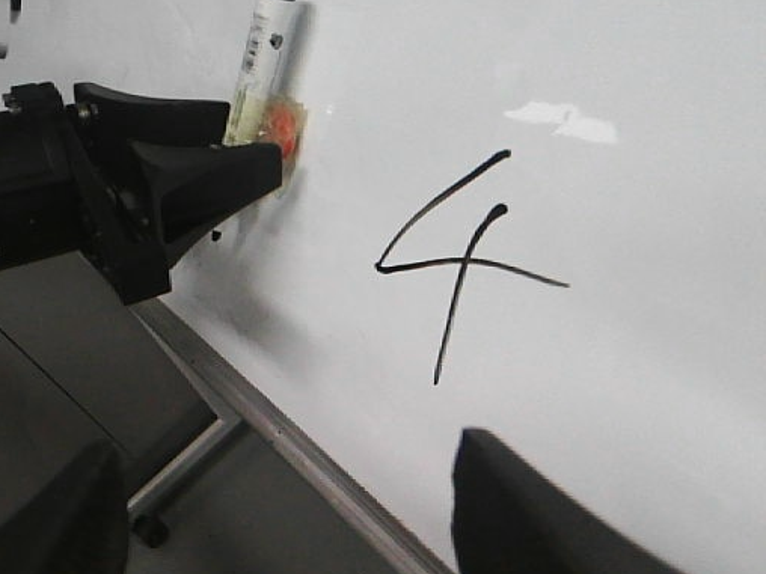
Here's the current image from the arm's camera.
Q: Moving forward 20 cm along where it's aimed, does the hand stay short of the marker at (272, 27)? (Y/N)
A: Y
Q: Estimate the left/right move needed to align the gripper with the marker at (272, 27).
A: Left 0.5 cm
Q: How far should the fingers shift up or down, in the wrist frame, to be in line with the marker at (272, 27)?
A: Up 6.5 cm
